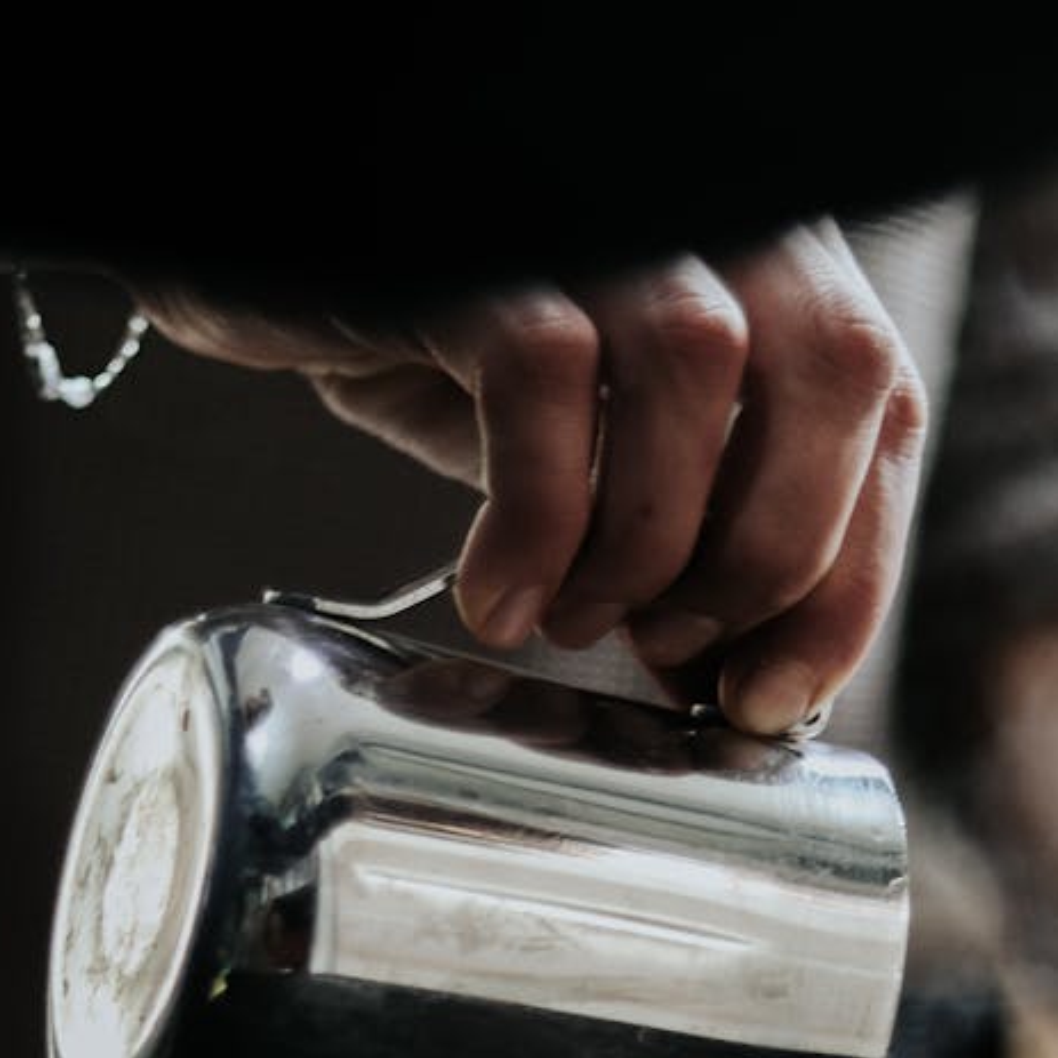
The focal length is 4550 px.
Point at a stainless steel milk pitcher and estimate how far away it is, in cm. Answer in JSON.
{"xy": [474, 956], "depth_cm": 58.3}
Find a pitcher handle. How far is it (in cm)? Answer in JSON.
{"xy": [442, 583], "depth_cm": 69.9}
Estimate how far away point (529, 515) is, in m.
0.624
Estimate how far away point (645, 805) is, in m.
0.601
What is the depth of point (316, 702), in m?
0.582
